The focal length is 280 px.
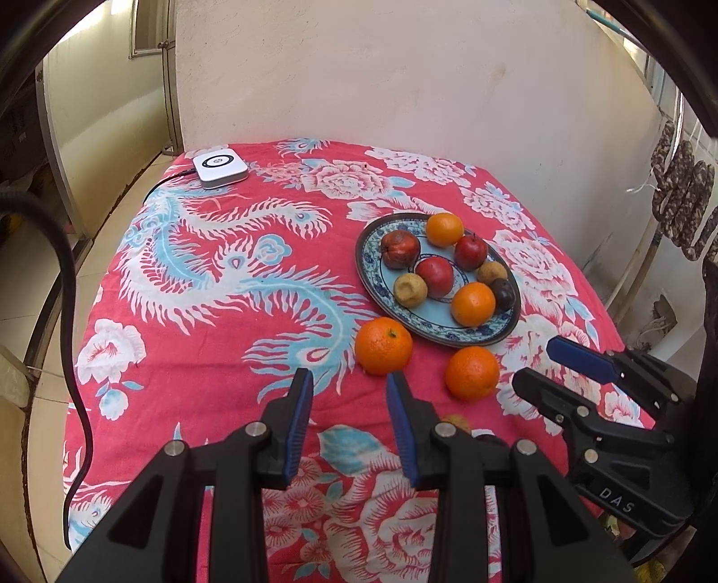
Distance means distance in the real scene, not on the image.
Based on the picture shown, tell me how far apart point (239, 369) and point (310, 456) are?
0.215 ft

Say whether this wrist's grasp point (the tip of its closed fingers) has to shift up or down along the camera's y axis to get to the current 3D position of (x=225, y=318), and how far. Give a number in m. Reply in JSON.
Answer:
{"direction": "up", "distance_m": 0.027}

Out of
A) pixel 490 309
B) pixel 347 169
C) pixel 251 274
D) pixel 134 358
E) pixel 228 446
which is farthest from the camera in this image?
pixel 347 169

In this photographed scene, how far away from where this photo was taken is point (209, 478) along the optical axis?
64 millimetres

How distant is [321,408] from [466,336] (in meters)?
0.113

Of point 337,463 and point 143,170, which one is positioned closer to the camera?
point 337,463

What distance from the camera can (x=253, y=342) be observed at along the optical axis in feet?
0.548

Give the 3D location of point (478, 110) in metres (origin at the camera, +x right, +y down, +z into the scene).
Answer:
(0.236, -0.352, 0.359)

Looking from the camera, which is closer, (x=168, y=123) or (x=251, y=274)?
(x=251, y=274)

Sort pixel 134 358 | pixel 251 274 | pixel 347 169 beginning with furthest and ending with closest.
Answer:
pixel 347 169, pixel 251 274, pixel 134 358

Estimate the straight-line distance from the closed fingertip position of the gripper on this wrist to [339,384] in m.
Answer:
0.030

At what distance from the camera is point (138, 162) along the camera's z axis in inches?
51.91

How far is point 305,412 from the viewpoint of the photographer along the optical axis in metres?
0.098

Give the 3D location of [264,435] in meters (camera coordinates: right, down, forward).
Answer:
(-0.025, 0.038, 0.074)

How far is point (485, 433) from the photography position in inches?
5.75

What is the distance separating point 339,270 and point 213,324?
103 millimetres

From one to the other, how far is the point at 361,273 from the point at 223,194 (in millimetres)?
194

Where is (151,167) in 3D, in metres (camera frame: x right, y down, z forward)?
(-1.455, -1.043, 1.472)

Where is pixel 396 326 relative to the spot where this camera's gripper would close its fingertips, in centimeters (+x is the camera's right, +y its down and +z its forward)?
(2.9, -2.3, 2.7)

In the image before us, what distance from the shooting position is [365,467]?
0.422 ft

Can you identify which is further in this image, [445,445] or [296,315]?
[296,315]

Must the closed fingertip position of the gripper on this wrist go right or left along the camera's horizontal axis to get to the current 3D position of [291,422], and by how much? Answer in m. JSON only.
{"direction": "left", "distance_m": 0.018}

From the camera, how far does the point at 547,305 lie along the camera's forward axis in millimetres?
229

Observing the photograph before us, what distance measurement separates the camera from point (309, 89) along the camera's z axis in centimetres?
31.0

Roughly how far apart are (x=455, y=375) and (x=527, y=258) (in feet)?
0.727

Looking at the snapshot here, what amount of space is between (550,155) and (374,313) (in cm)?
61.8

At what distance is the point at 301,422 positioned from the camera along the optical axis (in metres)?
0.090
